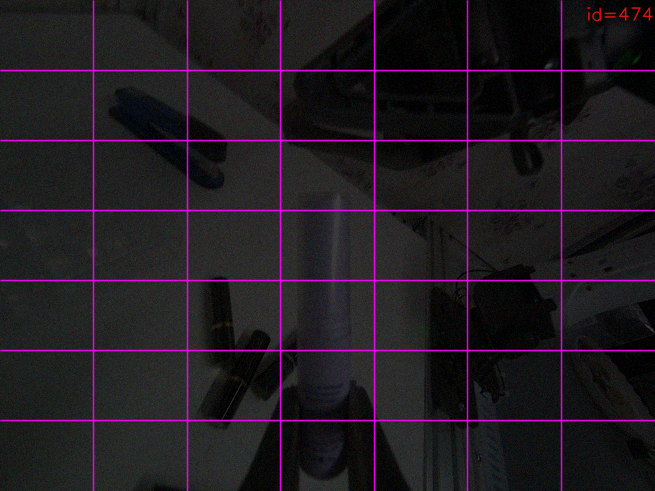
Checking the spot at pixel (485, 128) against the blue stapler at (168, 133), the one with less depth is the spot at pixel (485, 128).
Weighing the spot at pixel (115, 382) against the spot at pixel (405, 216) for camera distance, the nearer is the spot at pixel (115, 382).
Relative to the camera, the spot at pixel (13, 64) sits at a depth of 32.2 cm.
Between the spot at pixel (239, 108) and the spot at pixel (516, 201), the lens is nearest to the spot at pixel (239, 108).
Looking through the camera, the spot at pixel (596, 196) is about 56.8 cm away.
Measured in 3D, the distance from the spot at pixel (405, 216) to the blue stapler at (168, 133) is 53.0 cm.
